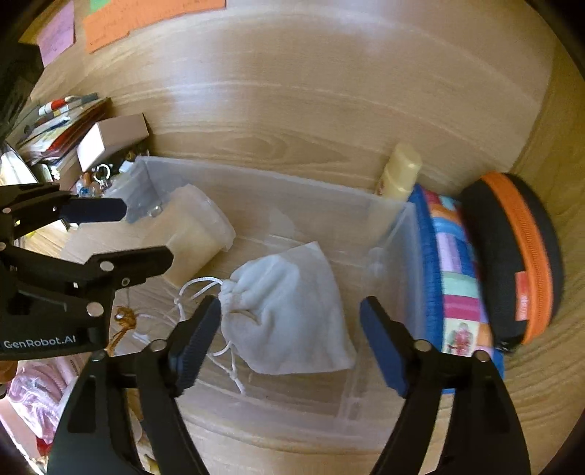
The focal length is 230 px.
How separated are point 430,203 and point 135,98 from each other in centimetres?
33.7

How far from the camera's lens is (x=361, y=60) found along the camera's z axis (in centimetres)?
13.2

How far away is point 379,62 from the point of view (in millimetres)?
129

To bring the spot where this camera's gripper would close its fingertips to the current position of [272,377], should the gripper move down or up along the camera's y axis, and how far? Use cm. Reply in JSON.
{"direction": "down", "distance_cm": 6.2}

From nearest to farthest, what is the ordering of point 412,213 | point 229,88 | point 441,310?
point 441,310 → point 412,213 → point 229,88

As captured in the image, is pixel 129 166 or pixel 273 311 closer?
pixel 273 311

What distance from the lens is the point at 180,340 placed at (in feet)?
0.244

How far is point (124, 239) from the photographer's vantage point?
211 mm

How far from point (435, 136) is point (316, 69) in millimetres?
125

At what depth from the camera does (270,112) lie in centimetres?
18.8

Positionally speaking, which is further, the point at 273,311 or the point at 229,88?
the point at 229,88

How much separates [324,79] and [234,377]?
0.239 m

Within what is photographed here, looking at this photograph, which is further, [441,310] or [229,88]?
[229,88]

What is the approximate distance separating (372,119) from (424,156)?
6.5 centimetres

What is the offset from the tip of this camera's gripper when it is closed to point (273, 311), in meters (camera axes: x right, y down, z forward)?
(-0.010, 0.006, 0.007)

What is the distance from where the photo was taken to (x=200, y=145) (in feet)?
0.748

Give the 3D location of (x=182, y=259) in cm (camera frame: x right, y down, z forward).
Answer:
(-7.8, 1.2, 15.5)

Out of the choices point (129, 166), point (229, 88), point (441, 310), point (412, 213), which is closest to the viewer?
point (441, 310)

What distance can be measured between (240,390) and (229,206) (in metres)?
0.157

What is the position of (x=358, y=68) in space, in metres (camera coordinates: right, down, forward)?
(0.058, -0.144, 0.138)

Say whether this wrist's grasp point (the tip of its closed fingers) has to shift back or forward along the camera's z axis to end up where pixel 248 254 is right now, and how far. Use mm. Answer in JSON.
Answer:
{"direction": "forward", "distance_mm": 76}

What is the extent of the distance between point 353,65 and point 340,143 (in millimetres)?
79

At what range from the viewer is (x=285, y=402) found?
0.136 m

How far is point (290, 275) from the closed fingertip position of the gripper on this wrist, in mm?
23

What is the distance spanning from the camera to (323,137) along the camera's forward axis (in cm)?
19.9

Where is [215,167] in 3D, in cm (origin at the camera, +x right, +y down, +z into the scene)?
(-5.9, -6.1, 16.9)

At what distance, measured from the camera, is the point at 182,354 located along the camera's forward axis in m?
0.067
